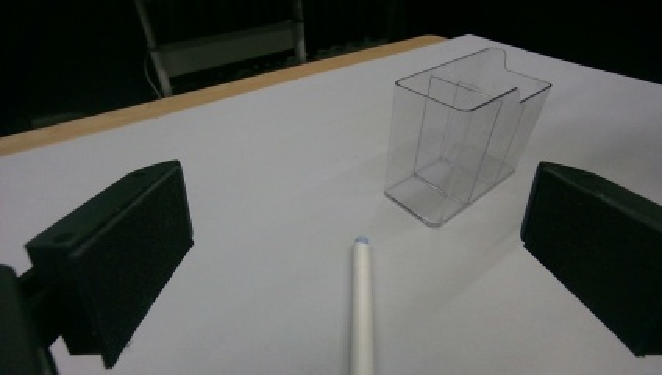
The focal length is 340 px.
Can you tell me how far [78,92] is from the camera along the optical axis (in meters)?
1.789

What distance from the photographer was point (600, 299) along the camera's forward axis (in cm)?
7.0

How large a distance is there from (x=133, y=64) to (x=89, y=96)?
11.39 inches

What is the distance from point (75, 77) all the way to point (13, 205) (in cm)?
187.2

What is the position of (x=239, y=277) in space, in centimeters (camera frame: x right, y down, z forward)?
(-6.5, 6.4, 24.1)

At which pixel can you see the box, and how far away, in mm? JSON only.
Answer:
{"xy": [464, 141], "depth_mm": 221}

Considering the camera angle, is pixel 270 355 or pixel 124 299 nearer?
pixel 124 299

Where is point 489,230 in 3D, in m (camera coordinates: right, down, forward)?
(0.126, 0.034, 0.270)

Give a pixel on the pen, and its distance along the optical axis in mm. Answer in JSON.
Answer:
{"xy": [359, 305], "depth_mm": 210}

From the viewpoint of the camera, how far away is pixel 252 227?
11.00 inches

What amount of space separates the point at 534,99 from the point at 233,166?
0.275 metres

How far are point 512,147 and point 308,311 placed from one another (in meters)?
0.217

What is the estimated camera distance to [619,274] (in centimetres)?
6.6

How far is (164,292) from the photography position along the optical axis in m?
0.233

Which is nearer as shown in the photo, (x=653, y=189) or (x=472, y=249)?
(x=472, y=249)

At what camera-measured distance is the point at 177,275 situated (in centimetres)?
24.4

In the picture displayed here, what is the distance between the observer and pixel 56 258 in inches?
2.10

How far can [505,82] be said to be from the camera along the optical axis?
0.301 metres

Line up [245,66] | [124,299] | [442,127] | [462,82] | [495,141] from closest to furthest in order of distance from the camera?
1. [124,299]
2. [442,127]
3. [495,141]
4. [462,82]
5. [245,66]
